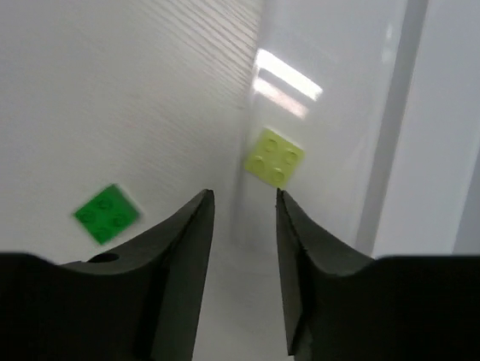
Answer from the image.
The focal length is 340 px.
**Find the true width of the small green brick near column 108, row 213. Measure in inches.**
around 1.5 inches

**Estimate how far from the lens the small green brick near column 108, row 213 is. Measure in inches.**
around 9.6 inches

